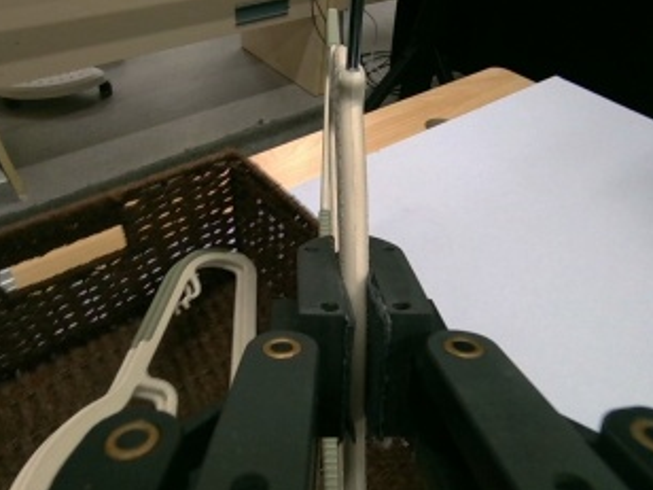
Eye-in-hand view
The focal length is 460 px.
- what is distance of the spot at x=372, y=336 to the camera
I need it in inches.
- 3 inches
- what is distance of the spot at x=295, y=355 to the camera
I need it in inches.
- 3 inches
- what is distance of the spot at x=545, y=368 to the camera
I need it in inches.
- 15 inches
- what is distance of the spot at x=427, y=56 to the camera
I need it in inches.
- 64 inches
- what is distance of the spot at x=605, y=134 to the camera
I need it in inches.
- 25 inches
